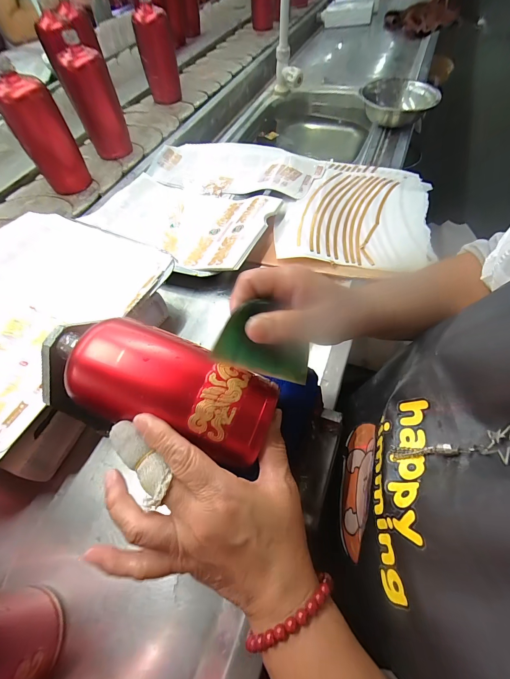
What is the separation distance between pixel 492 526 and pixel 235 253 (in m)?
0.39

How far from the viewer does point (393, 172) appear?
0.57 m

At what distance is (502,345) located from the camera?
0.523 feet

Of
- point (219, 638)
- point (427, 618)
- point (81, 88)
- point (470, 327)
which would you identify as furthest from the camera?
point (81, 88)

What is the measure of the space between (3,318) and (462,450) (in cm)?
50.4

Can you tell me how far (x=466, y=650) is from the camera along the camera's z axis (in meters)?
0.14

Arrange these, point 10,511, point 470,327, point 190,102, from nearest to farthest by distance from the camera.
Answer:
point 470,327 < point 10,511 < point 190,102

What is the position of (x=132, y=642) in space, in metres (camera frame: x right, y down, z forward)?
(-0.100, 0.247, 0.244)

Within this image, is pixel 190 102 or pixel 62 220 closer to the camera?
pixel 62 220

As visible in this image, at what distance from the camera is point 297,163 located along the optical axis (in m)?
0.58

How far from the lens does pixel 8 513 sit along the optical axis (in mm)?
308

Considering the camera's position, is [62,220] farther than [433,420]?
Yes

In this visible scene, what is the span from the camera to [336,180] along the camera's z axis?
0.56 m

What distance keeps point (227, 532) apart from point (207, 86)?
1.17 metres

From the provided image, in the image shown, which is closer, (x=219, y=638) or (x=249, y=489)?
(x=249, y=489)

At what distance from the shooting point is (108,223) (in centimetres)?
53.6

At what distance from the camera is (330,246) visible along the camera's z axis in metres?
0.46

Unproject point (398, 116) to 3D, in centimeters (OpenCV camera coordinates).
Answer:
(30.5, -47.3, 63.4)

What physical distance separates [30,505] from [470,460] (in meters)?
0.40

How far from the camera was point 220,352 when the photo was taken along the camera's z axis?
213 mm

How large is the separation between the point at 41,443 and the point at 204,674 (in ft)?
0.79

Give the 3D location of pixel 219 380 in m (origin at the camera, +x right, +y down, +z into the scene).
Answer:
(-0.027, 0.031, 0.226)

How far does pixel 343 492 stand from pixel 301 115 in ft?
3.36
